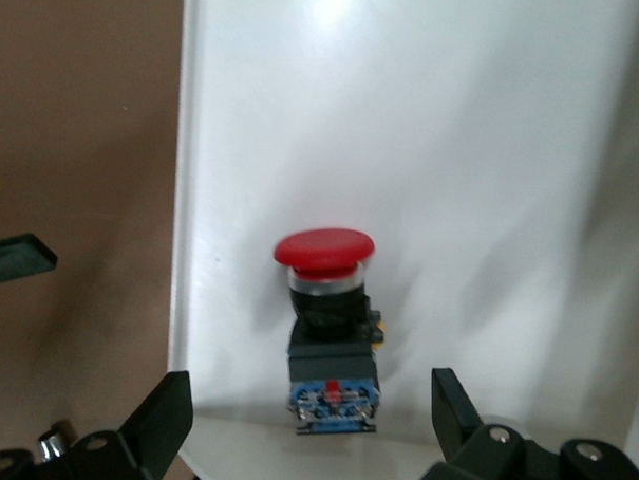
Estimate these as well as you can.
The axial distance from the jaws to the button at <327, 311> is 8.6 centimeters.
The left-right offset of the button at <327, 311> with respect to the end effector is 0.5 centimeters to the right.
